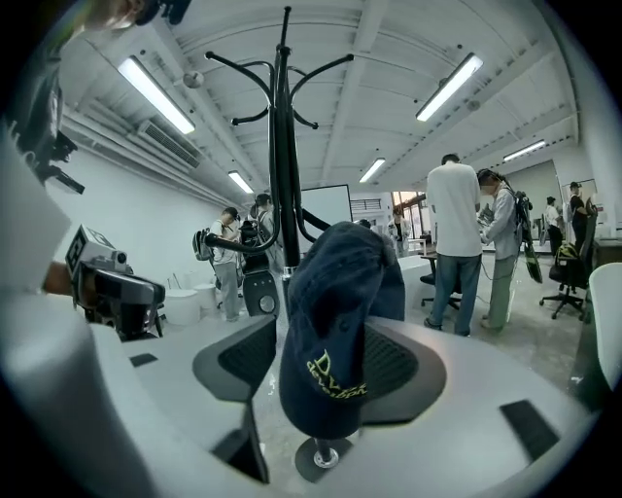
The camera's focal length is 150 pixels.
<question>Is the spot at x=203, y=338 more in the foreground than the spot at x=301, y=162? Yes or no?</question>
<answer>Yes.</answer>
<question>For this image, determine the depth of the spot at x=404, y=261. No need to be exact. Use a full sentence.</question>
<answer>From where the picture was taken, the spot at x=404, y=261 is about 2.1 metres away.</answer>
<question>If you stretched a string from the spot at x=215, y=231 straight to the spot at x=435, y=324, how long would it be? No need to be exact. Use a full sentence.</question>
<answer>The distance of the spot at x=215, y=231 from the spot at x=435, y=324 is about 2.8 metres.</answer>
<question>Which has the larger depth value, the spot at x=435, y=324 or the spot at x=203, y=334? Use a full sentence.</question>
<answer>Ranking the spot at x=435, y=324 and the spot at x=203, y=334 by depth, the farther comes out as the spot at x=203, y=334.</answer>
